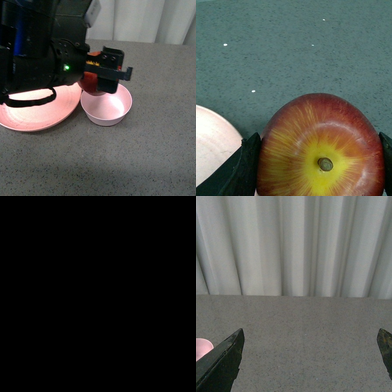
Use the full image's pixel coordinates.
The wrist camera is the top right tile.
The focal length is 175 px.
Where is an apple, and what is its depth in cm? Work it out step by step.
Position in the image: (320, 153)
Edge pixels: (260, 152), (381, 152)
Apparent size = 381 - 260 = 121 px
Real size ≈ 6.0 cm
Distance = focal length · real size / apparent size = 175 · 6.0 / 121 = 8.7 cm
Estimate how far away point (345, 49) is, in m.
0.329
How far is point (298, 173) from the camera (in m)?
0.080
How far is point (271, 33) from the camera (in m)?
0.324
